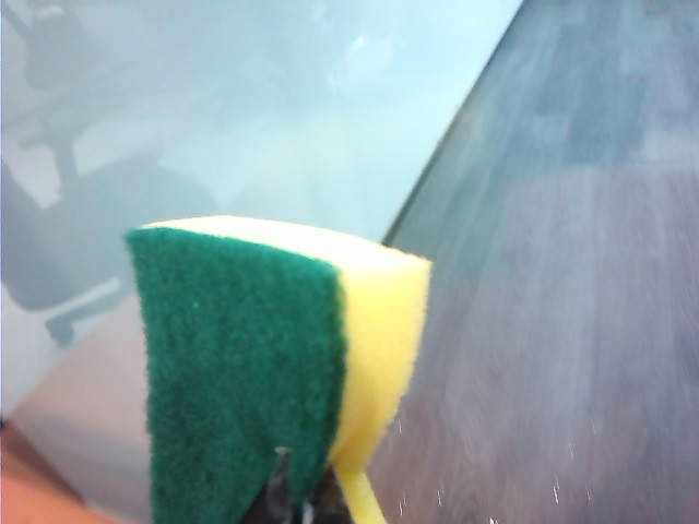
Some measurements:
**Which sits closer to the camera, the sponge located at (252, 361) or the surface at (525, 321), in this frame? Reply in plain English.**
The closer one is the sponge located at (252, 361).

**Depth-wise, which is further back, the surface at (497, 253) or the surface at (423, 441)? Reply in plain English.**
The surface at (497, 253) is further.

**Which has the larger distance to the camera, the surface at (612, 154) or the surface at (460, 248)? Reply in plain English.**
Probably the surface at (612, 154).

